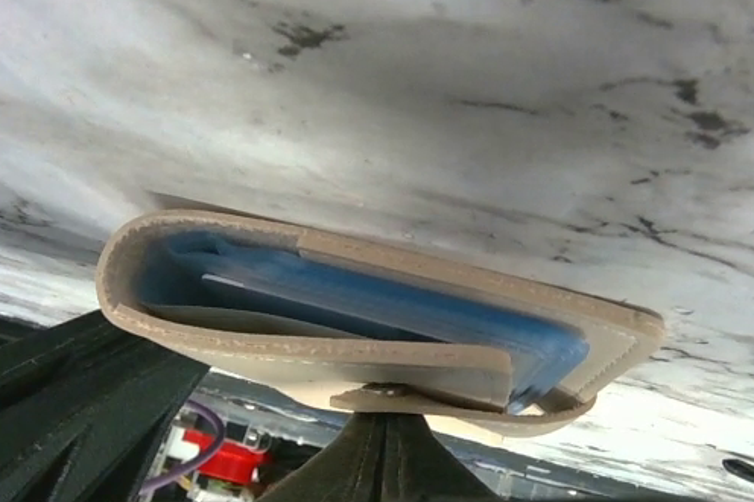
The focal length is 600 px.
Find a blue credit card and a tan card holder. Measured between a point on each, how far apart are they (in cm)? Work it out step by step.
Blue credit card: pixel (224, 273), depth ≈ 8.8 cm
Tan card holder: pixel (453, 384), depth ≈ 9.6 cm
Gap in the image plane ≈ 3.8 cm
Depth gap = 9.6 − 8.8 = 0.8 cm
Straight-line distance = √(gap in the image plane² + depth gap²) = √(3.8² + 0.8²) = 3.9 cm
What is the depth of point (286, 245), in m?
0.080
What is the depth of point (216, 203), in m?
0.074
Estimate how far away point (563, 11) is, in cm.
3.3
